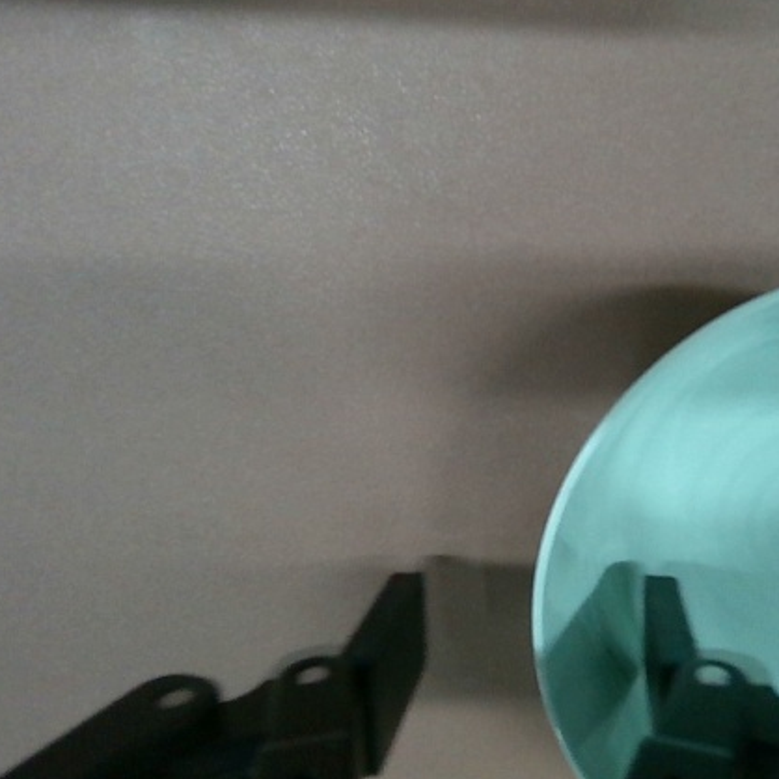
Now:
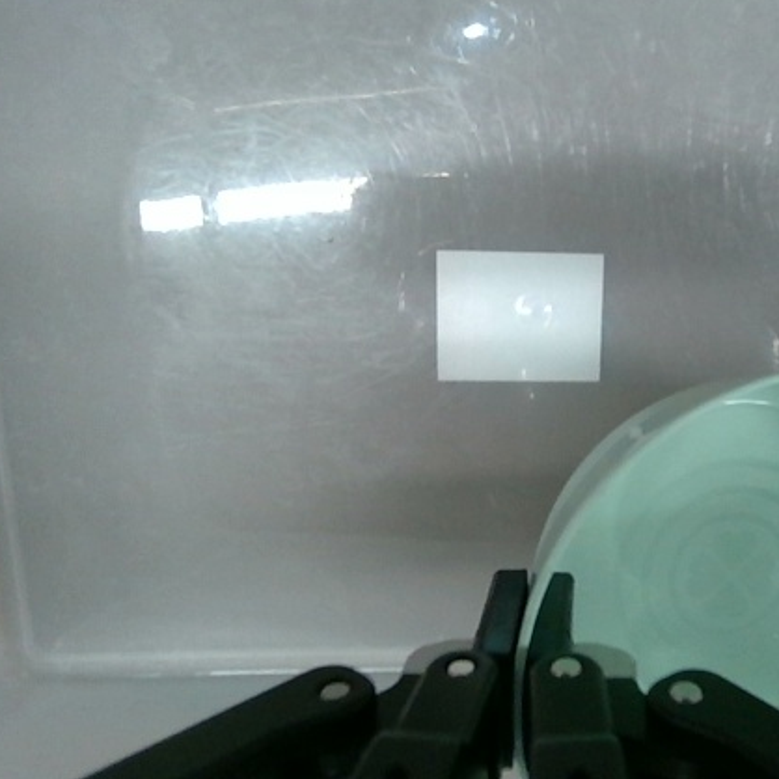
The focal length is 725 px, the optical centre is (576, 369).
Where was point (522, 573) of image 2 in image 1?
on the gripper
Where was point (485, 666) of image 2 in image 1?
on the gripper
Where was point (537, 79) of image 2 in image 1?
out of view
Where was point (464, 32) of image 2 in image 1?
out of view
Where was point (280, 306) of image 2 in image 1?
out of view
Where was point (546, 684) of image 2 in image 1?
on the gripper
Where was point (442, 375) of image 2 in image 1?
out of view
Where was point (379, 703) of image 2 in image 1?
on the gripper
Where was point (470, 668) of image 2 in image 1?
on the gripper
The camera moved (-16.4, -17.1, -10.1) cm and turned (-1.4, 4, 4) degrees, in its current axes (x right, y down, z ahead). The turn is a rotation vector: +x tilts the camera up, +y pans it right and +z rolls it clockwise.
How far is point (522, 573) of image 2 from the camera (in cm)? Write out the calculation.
Same point in image 1: it moves with the camera, so can't triangulate
Estimated depth ≈ 16.0 cm
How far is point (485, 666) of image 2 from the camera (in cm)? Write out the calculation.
Same point in image 1: it moves with the camera, so can't triangulate
Estimated depth ≈ 11.9 cm
